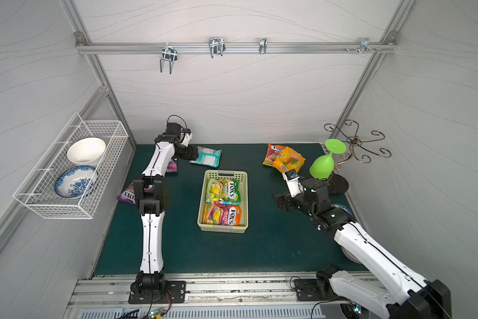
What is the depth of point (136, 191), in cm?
63.4
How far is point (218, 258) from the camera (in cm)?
83.6
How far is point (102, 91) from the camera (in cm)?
91.3
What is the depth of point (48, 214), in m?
0.579
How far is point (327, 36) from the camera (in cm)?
82.2
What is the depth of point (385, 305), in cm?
47.5
